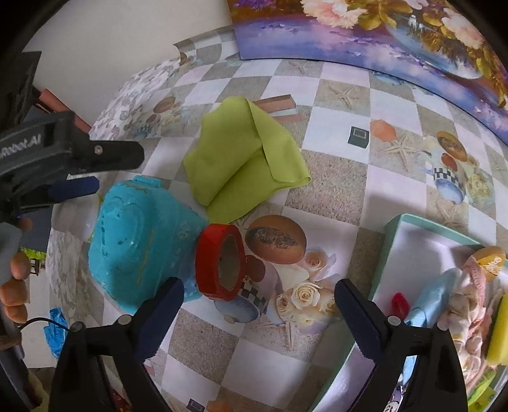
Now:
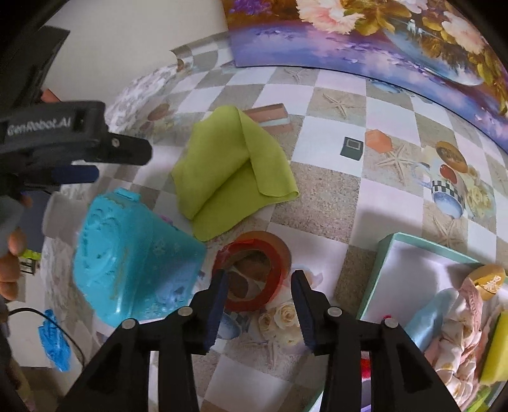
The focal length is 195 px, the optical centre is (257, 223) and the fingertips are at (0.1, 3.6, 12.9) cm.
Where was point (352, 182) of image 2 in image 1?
[359, 168]
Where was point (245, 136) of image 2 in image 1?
[256, 125]
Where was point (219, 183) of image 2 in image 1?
[233, 170]
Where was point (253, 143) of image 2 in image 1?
[265, 132]
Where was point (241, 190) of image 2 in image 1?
[255, 177]
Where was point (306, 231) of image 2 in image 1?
[319, 214]
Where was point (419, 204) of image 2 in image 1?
[422, 189]
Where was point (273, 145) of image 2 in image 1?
[284, 134]
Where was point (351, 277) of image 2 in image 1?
[362, 257]
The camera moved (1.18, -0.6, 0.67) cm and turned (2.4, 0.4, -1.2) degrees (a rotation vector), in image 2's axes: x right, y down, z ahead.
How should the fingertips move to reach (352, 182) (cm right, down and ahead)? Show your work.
Match in image 1: (359, 168)
Lens distortion: too large to triangulate
Depth ≈ 15.1 cm
Right of the camera ≈ 8.2 cm
Down from the camera ≈ -3.5 cm
From the fingertips = (right, down, depth) - fingertips = (8.2, -3.5, 15.1) - (0.1, 3.6, 12.9) = (8.1, -7.1, 2.2) cm
Would closing now pinch that exact spot? no
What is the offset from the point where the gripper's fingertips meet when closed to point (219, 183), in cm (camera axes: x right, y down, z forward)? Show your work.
Match in image 1: (233, 170)
Lens distortion: small
Corrected for the turn = (233, 170) rotated by (-2.4, -0.4, 1.2) degrees = (233, 178)
Disparity in x = 233 - 219 = 14 px
Pixels from centre = 233 - 257 = -24 px
Depth = (focal length × move right - pixels from centre × move ahead) / disparity = (195 × 1.18 - (-24) × 0.67) / 14 = (230.1 - (-16.08)) / 14 = 246.18 / 14 = 17.6 cm
Right of the camera = (x - centre x) × depth / focal length = (219 - 257) × 17.6 / 195 = -3.4 cm
Down from the camera = (y - centre y) × depth / focal length = (183 - 223) × 17.6 / 195 = -3.6 cm
From the fingertips = (right, down, depth) - fingertips = (-3.4, -3.6, 17.6) - (0.1, 3.6, 12.9) = (-3.5, -7.2, 4.7) cm
Would closing now pinch that exact spot? no
